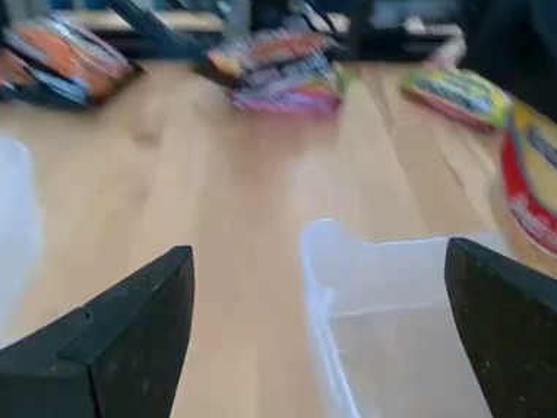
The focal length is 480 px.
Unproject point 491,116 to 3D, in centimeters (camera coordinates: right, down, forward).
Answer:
(22.2, -9.7, 49.2)

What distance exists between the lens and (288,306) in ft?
1.082

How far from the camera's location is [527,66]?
0.703ft

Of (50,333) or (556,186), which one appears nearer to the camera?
(50,333)

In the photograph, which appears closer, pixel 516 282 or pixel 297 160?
pixel 516 282

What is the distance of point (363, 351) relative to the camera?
30.5 centimetres

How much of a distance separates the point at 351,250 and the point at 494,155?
21.3cm

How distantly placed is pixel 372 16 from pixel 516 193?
0.110 metres

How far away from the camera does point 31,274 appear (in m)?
0.342

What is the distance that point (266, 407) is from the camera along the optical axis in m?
0.275

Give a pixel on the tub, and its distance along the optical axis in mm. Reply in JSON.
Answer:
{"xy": [408, 345], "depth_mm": 309}

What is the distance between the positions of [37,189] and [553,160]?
0.393 m

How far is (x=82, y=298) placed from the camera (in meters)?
0.327

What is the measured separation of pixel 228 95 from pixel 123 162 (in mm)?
138

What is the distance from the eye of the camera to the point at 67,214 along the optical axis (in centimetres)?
39.1

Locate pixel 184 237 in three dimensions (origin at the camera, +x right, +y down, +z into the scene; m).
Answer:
(-0.074, 0.022, 0.377)

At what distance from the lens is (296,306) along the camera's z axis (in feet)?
1.083

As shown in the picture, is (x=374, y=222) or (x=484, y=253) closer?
(x=484, y=253)
